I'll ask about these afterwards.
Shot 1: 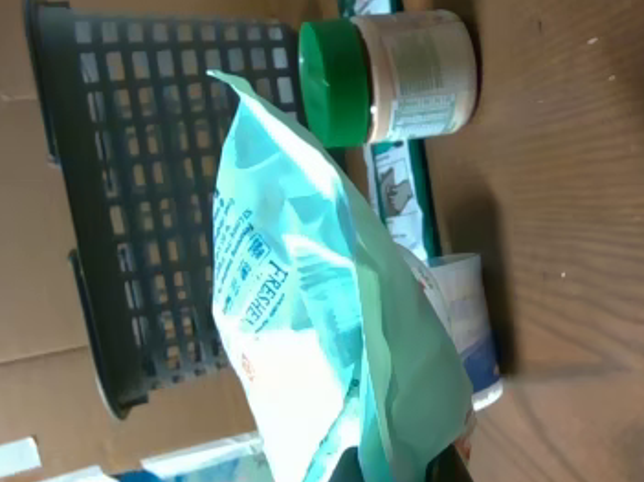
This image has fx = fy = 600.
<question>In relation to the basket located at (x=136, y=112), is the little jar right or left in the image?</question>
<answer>right</answer>
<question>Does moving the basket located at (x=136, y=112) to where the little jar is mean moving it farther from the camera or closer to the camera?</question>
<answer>closer</answer>
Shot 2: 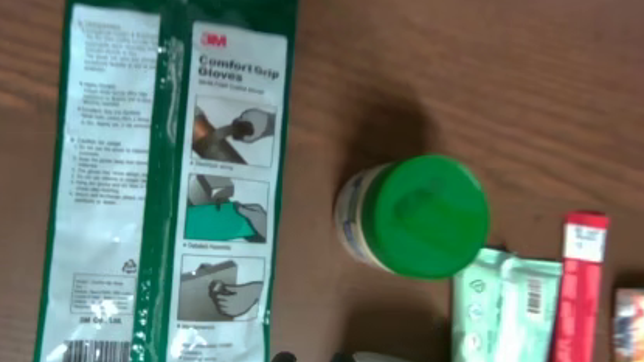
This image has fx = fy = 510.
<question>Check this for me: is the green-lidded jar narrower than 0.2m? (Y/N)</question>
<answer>Y</answer>
